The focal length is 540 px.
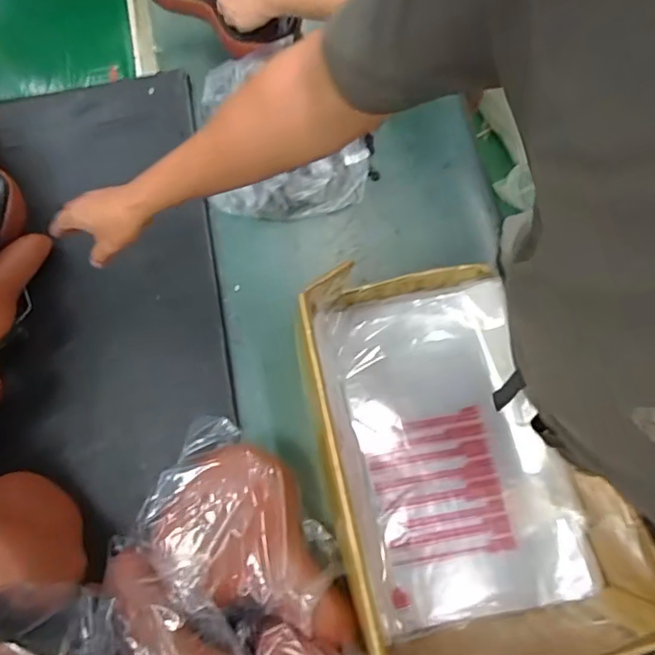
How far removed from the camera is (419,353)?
2.458 ft

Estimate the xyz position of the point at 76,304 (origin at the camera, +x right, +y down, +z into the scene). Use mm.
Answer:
(-371, -34, 764)

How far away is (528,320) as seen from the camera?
0.433 m

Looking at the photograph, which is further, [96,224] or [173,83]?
[173,83]

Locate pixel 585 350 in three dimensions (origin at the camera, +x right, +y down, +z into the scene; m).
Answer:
(0.158, 0.013, 0.348)

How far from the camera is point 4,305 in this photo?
0.668 meters

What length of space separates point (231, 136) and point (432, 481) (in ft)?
1.604

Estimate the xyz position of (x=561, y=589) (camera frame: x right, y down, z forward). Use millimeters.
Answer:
(267, 300, 664)

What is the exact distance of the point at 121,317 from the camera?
77.4 centimetres

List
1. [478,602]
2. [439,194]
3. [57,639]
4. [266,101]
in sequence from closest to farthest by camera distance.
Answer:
[266,101] → [57,639] → [478,602] → [439,194]

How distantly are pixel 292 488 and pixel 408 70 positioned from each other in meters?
0.468

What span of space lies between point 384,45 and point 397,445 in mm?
503

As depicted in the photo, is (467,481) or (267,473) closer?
(267,473)

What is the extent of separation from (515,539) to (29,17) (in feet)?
4.694

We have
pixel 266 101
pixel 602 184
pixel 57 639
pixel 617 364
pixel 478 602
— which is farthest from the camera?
pixel 478 602

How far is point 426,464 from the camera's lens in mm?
718

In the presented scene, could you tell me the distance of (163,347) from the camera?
0.777 meters

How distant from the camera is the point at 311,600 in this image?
57.7cm

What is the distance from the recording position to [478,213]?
836mm

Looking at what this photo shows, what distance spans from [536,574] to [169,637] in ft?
1.394

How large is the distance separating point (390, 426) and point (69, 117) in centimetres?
67.9

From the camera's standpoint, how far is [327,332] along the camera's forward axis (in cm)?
73.9

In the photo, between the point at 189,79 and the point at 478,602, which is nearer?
the point at 478,602
